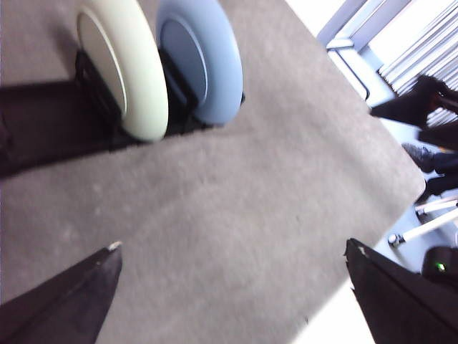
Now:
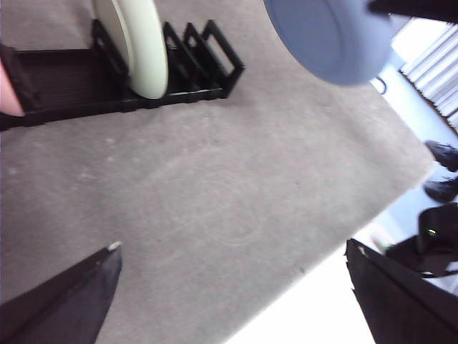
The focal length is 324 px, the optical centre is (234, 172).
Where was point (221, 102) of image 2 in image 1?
[217, 132]
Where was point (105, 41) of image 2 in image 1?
[91, 76]
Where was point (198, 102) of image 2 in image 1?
[193, 134]
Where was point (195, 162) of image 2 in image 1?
[192, 204]
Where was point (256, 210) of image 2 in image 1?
[257, 255]
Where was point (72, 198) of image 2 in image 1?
[56, 264]
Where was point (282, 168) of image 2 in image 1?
[281, 202]
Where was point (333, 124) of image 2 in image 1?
[329, 147]
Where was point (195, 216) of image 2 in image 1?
[193, 270]
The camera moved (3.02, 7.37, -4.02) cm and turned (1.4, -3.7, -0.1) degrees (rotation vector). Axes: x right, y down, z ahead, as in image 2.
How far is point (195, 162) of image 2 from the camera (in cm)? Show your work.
Same point in image 1: (192, 204)
Lens distortion: small
Corrected for the turn = (192, 204) rotated by (-1.4, 3.7, 0.1) degrees = (213, 212)
Parallax in y = 212 - 162 = 50 px
Pixels from centre = 212 - 172 = 40 px
Depth = (focal length · move down - pixels from centre · move ahead) / parallax = (324 · 7.37 - 40 · (-4.02)) / 50 = (2387.88 - (-160.8)) / 50 = 2548.68 / 50 = 51.0 cm
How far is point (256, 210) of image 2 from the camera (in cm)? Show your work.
Same point in image 1: (257, 255)
Lens distortion: small
Corrected for the turn = (257, 255) rotated by (-1.4, 3.7, 0.1) degrees = (278, 264)
Parallax in y = 264 - 210 = 54 px
Pixels from centre = 264 - 172 = 92 px
Depth = (focal length · move down - pixels from centre · move ahead) / parallax = (324 · 7.37 - 92 · (-4.02)) / 54 = (2387.88 - (-369.84)) / 54 = 2757.72 / 54 = 51.1 cm
